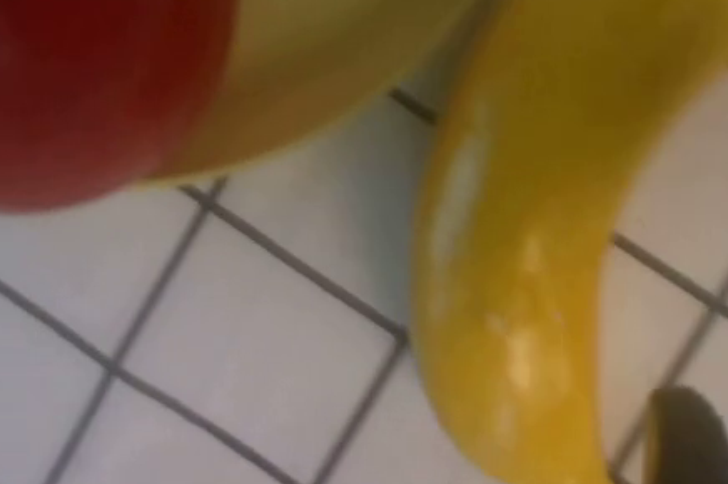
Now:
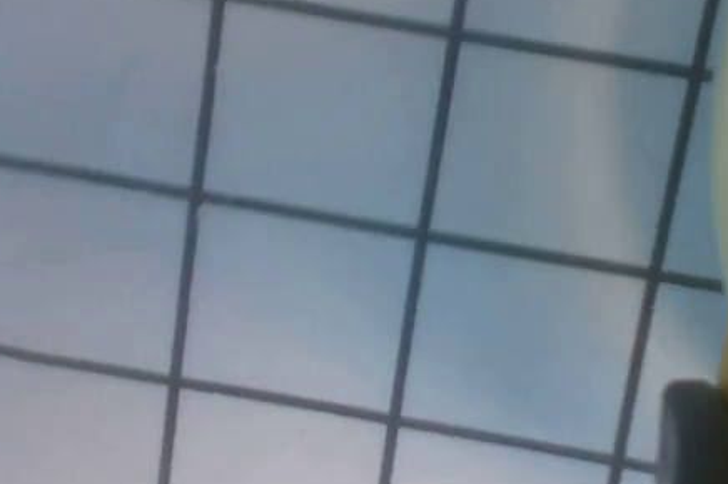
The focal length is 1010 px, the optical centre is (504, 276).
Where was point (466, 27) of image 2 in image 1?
out of view
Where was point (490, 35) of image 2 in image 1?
out of view
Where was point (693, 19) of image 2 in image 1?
out of view
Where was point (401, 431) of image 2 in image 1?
out of view
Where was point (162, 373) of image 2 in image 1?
out of view
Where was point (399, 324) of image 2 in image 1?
out of view
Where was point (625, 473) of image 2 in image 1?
out of view
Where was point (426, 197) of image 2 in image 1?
out of view
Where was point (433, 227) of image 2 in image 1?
out of view
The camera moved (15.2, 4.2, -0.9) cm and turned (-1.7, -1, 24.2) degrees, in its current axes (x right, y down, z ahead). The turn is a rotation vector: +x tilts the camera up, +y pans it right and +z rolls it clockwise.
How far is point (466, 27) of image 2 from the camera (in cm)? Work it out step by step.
In image 1: out of view, so can't triangulate
Depth ≈ 20.8 cm
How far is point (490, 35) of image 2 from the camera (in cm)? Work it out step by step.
In image 1: out of view, so can't triangulate
Depth ≈ 20.8 cm
